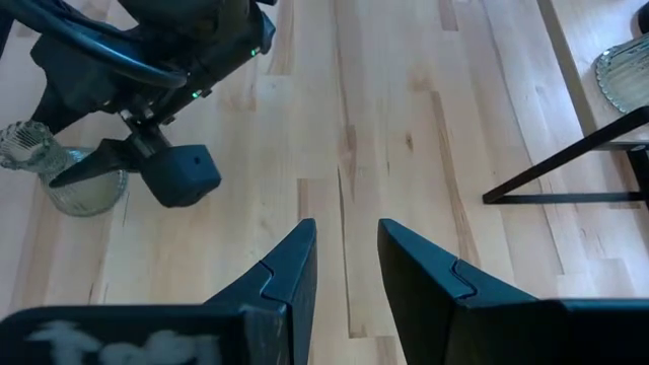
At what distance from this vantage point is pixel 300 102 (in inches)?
14.71

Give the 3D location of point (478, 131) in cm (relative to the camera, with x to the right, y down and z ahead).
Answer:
(18.2, -5.8, 38.6)

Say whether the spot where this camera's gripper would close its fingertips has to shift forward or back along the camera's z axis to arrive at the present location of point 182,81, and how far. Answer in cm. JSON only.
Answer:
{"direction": "forward", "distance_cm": 10.3}

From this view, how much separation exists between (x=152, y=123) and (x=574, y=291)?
42.5 cm

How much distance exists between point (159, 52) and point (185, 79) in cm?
2.4

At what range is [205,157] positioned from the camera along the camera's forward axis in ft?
0.845

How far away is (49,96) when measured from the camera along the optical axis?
0.233 meters

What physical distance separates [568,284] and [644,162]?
0.183 meters

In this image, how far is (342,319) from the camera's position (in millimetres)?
300

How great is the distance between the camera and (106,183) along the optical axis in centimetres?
30.2

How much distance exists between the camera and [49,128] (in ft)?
0.791

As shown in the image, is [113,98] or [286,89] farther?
[286,89]

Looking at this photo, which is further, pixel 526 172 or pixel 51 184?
pixel 526 172

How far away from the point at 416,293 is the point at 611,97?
0.259 m

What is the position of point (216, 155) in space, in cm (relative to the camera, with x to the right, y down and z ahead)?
(-11.1, -2.6, 34.2)

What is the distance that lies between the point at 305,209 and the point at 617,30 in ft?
0.984

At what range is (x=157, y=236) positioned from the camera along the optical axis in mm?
307

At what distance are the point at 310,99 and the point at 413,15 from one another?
196 mm

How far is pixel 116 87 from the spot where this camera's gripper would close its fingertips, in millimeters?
177

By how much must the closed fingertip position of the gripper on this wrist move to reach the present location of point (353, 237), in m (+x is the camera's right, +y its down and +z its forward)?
(0.019, 0.038, 0.218)

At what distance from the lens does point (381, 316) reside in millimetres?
305

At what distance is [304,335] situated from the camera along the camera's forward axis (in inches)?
2.96

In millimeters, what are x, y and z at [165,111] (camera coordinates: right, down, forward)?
(-120, -53, 251)

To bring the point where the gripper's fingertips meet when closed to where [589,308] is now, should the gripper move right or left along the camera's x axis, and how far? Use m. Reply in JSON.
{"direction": "right", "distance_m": 0.018}

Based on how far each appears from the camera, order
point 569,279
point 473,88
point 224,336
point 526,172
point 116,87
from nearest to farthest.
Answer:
1. point 224,336
2. point 116,87
3. point 526,172
4. point 569,279
5. point 473,88

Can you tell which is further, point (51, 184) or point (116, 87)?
point (51, 184)

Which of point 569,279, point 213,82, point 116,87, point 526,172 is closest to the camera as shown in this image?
point 116,87
